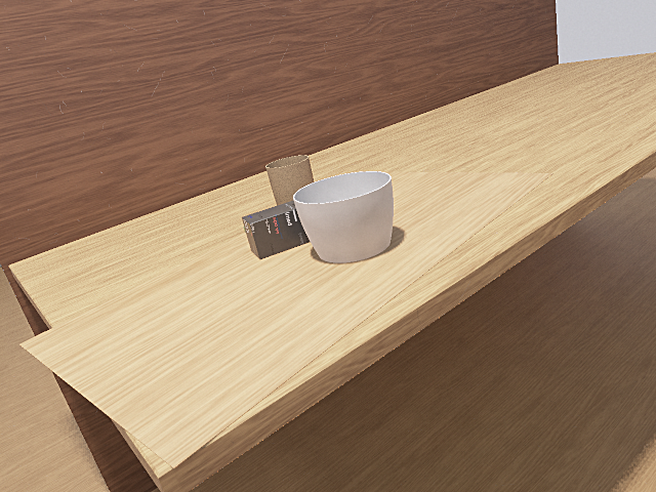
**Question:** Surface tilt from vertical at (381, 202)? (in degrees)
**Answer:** around 5 degrees

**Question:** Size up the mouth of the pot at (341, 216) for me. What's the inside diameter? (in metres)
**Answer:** around 0.123 m

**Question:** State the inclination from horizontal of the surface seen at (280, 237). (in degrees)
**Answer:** around 90 degrees

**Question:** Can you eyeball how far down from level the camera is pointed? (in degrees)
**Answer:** around 21 degrees

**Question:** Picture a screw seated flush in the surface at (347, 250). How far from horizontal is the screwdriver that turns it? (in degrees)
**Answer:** around 16 degrees

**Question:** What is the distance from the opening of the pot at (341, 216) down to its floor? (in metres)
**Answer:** around 0.080 m

